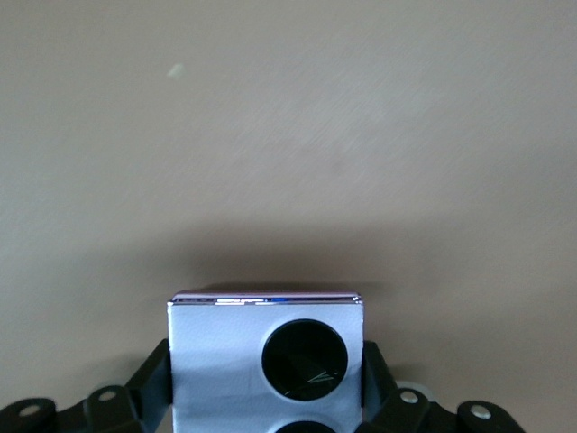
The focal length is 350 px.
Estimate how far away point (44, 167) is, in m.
0.145
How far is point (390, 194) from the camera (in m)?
0.143
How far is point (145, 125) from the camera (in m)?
0.143
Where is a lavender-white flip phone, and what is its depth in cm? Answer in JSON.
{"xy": [267, 361], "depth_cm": 12.8}
